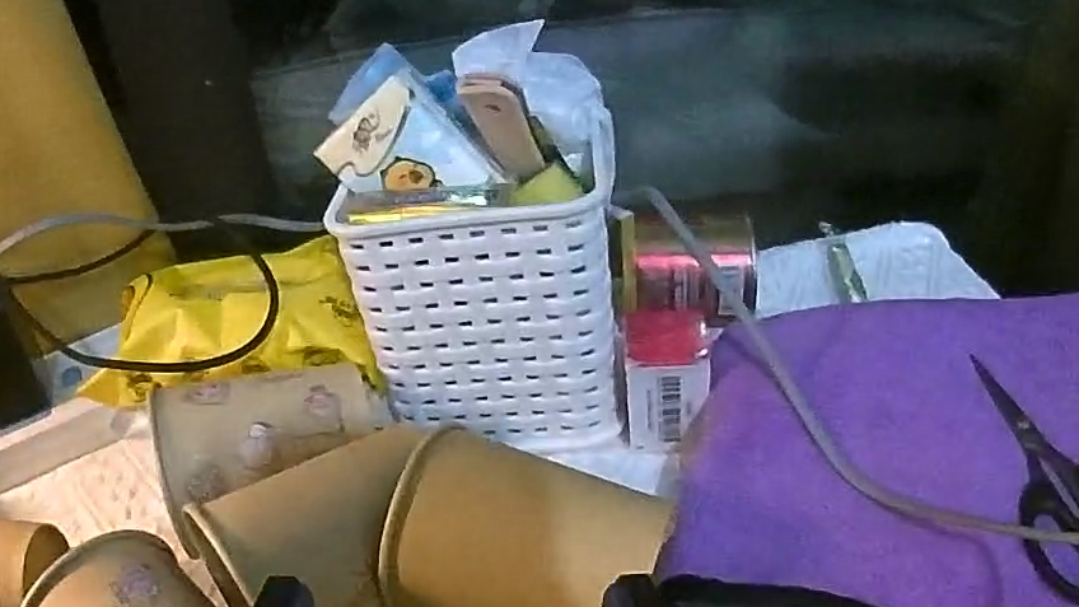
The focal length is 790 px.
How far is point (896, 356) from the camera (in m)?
0.273
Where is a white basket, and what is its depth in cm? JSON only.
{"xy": [484, 311], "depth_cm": 28.4}
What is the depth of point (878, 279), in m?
0.364
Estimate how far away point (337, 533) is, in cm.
23.9
